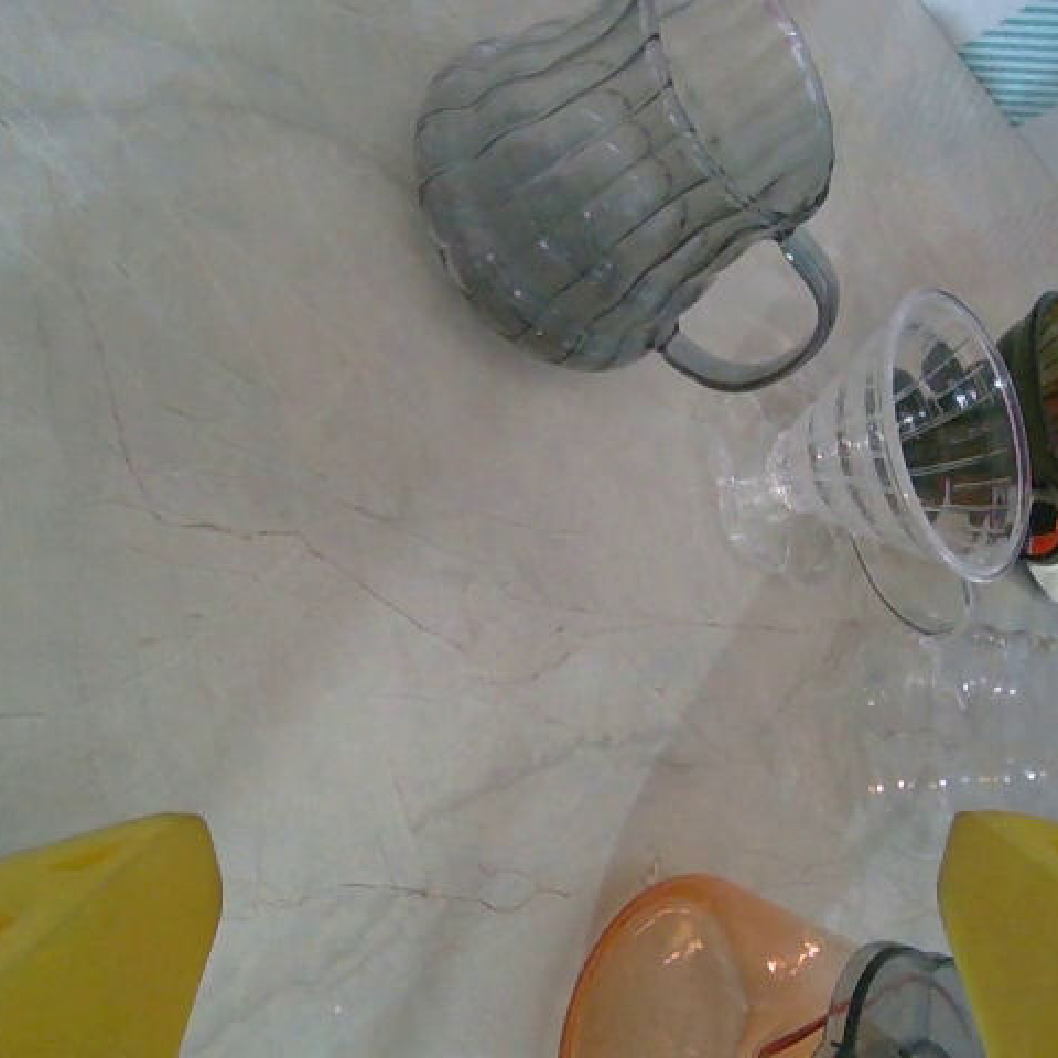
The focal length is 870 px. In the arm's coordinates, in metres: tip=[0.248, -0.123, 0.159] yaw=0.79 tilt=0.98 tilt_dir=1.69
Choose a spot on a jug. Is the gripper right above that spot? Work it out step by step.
Jug: at (611, 153)
Spot straight below the gripper: (152, 806)
Gap right in the picture: about 0.071 m
Gap up in the picture: about 0.160 m
Picture right, in the arm's axes = (cos(yaw), sin(yaw)) = (cos(0.79), sin(0.79)) = (0.704, 0.710)
Picture up, in the arm's axes = (-sin(yaw), cos(yaw)) = (-0.710, 0.704)
Move = gap right * picture right + gap up * picture up = 0.071 * (0.704, 0.710) + 0.160 * (-0.710, 0.704) = (-0.064, 0.163) m
Goal = tip + move = (0.248, -0.123) + (-0.064, 0.163) = (0.184, 0.040) m
Distance to move = sqrt((-0.064)^2 + 0.163^2) = 0.175 m
Lined up (within 0.02 m)? 0.175 >= 0.02, so no
